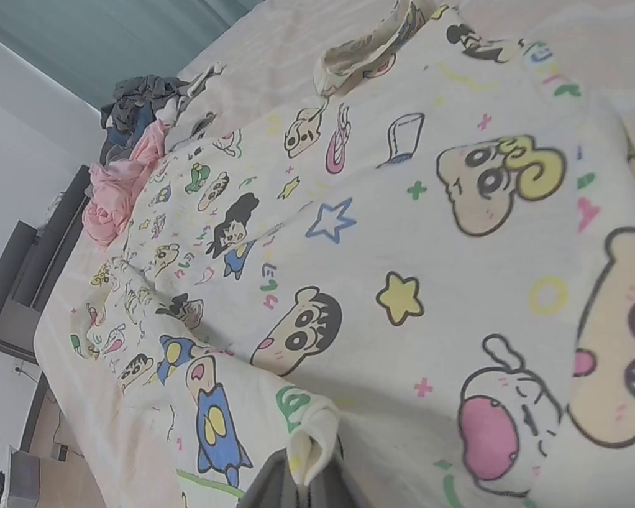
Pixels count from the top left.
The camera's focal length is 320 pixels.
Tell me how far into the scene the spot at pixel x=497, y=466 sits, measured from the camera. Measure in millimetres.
72 mm
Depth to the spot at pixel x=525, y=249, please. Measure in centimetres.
9 cm
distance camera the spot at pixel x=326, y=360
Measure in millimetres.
133 mm
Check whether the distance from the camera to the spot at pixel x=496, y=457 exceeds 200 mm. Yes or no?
no
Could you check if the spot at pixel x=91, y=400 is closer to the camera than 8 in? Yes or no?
no
